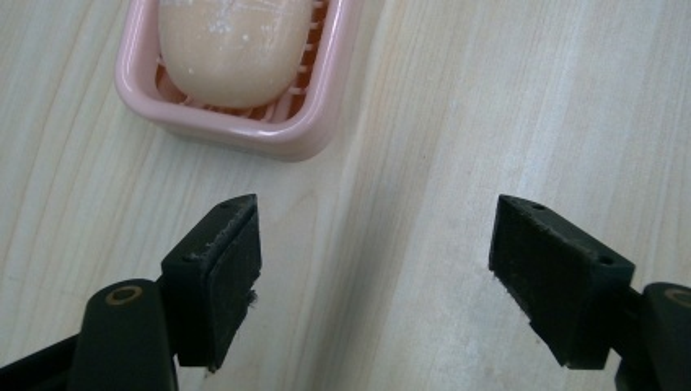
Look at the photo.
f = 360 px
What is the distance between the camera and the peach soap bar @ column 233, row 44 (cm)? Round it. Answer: The peach soap bar @ column 233, row 44 lies at roughly 12cm from the camera.
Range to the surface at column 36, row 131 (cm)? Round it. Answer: From where the picture was taken, the surface at column 36, row 131 is about 17cm away.
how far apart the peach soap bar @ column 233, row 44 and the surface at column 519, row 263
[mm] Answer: The actual distance between the peach soap bar @ column 233, row 44 and the surface at column 519, row 263 is close to 114mm.
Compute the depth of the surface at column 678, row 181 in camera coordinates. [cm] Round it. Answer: The camera is separated from the surface at column 678, row 181 by 16cm.
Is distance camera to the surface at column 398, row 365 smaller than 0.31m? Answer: Yes.
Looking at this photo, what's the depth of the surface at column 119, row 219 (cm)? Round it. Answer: The depth of the surface at column 119, row 219 is 16cm.
